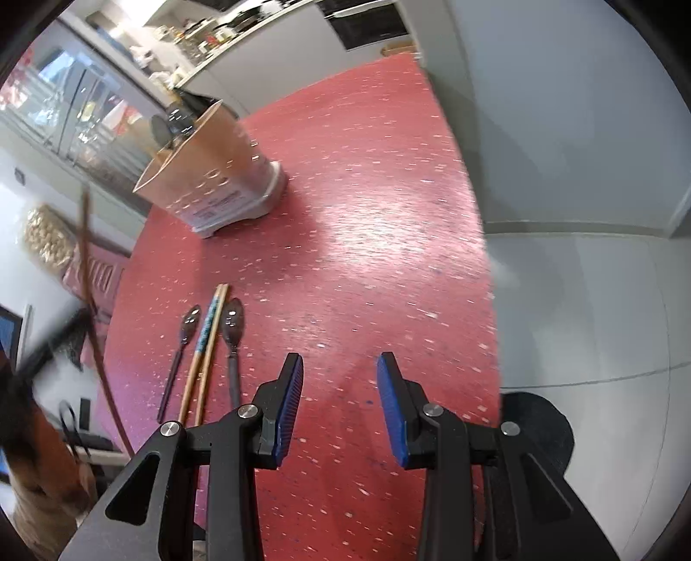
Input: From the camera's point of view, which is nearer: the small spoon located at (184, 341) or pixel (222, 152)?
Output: Pixel (222, 152).
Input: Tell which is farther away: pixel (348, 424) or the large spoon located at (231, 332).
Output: The large spoon located at (231, 332).
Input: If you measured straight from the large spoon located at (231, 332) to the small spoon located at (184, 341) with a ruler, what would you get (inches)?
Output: 3.7 inches.
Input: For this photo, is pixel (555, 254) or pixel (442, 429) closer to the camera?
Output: Pixel (442, 429).
